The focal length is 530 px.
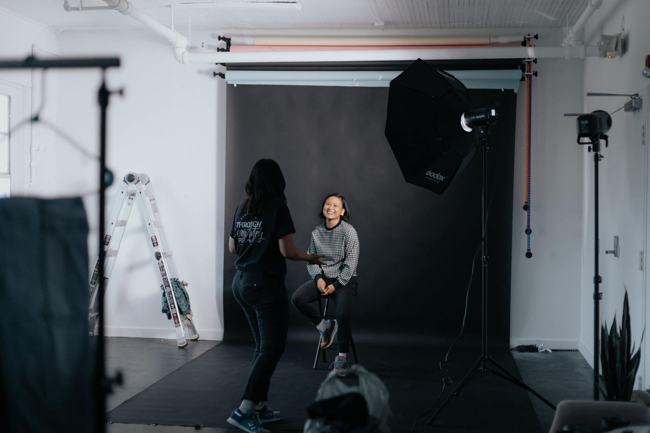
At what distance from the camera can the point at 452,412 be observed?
2951 millimetres

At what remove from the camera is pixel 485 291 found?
2.74 m

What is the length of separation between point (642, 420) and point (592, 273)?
284cm

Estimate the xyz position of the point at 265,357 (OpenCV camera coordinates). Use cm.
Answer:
(-29, 69, 261)

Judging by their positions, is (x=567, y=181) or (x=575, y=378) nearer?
(x=575, y=378)

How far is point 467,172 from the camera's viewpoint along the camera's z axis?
177 inches

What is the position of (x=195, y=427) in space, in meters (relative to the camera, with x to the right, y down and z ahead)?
(-0.66, 1.08, 2.73)

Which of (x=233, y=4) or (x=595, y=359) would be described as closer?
(x=595, y=359)

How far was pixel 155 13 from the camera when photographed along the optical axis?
4.39 m

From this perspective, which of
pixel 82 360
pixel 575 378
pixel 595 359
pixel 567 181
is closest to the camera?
pixel 82 360

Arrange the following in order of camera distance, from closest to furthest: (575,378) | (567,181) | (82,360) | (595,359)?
(82,360) → (595,359) → (575,378) → (567,181)

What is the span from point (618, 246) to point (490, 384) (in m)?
1.20

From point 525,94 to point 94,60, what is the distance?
410 cm

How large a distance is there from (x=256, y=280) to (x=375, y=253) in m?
2.19

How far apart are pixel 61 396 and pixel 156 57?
14.0 feet

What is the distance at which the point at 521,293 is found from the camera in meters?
4.55

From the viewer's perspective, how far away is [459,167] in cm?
275

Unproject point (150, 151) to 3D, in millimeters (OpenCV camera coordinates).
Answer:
(-1590, -592, 4879)

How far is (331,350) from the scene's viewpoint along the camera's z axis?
4.37 metres

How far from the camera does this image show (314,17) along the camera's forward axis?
4414mm

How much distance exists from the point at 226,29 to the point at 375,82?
1427 millimetres

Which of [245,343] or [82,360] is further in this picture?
[245,343]

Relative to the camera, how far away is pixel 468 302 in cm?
452
